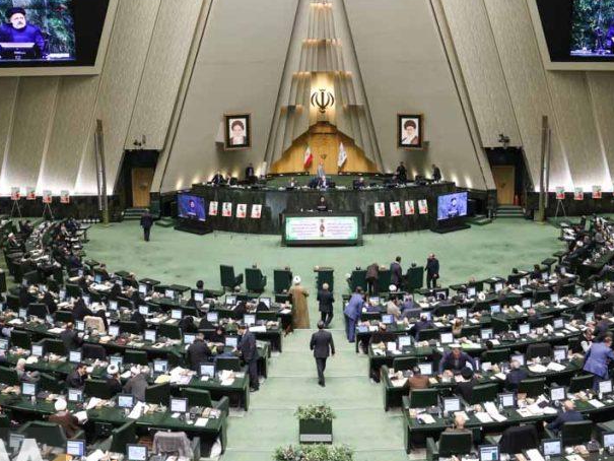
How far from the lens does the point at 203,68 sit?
103ft

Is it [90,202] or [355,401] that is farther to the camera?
[90,202]

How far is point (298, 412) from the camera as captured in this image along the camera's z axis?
11.8 m

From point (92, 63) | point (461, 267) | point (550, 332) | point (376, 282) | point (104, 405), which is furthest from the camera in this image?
point (92, 63)

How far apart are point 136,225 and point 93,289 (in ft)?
44.6

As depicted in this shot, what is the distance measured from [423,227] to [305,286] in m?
10.1

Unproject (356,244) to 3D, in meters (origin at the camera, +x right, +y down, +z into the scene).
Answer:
(1.83, 0.49, 27.84)

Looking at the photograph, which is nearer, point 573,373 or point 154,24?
point 573,373

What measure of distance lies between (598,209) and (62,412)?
2707 centimetres

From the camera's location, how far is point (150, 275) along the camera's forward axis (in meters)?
23.8

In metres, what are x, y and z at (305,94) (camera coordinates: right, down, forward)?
(-0.05, -7.07, 39.12)

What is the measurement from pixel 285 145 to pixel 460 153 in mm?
9819

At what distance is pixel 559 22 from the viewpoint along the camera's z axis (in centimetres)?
2798

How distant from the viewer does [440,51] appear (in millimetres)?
30670

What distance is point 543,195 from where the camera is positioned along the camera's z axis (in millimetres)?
32222

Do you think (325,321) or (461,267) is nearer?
(325,321)

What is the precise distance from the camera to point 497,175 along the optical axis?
3442 cm

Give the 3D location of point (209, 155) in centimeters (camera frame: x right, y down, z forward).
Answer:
(-446, -343, 3461)

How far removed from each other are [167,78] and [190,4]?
126 inches

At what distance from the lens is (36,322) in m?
16.4

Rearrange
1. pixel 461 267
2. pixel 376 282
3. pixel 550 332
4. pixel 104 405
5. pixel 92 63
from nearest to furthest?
pixel 104 405, pixel 550 332, pixel 376 282, pixel 461 267, pixel 92 63

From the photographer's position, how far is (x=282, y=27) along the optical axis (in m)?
33.5

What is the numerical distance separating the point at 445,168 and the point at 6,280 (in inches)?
788
